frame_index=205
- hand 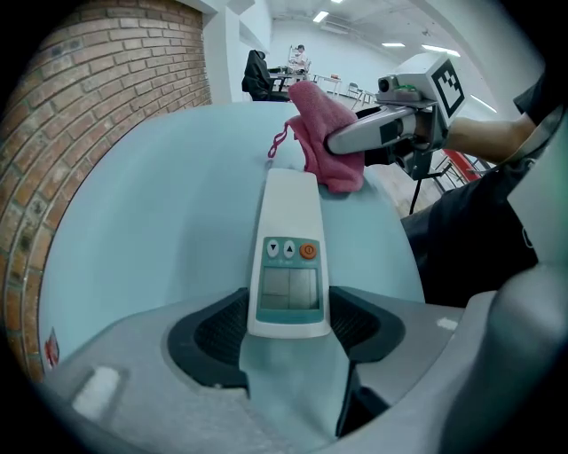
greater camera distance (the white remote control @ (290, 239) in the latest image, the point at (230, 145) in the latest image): the point at (230, 145) in the latest image
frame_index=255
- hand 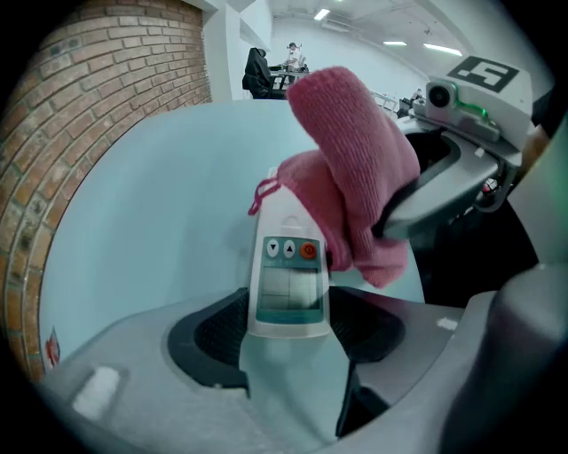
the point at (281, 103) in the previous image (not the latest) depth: 348 millimetres
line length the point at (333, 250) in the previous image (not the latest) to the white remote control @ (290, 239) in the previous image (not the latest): 47 millimetres
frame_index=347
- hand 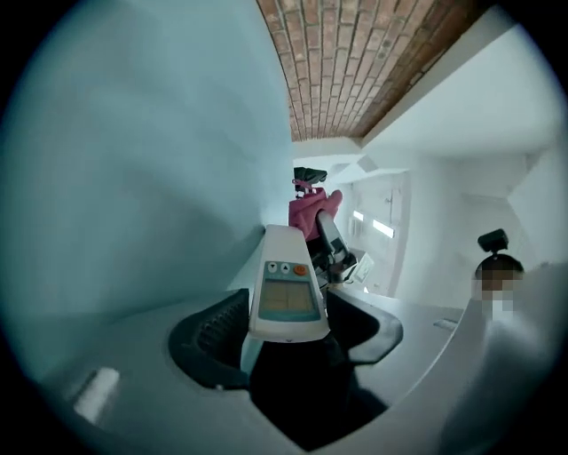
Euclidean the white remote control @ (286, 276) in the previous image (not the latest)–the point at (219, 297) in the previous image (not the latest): 59 millimetres
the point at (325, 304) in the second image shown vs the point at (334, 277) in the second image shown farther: the point at (334, 277) in the second image shown
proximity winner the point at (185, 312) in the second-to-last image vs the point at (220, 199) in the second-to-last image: the point at (185, 312) in the second-to-last image
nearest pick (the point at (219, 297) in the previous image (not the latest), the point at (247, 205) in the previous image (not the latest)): the point at (219, 297) in the previous image (not the latest)
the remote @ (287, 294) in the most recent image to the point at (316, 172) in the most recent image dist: 2549 millimetres
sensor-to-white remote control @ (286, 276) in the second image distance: 95 millimetres
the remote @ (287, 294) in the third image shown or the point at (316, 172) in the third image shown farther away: the point at (316, 172) in the third image shown
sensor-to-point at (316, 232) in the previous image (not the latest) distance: 110 millimetres
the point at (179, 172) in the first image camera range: 160 millimetres
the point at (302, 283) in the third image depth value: 106 millimetres
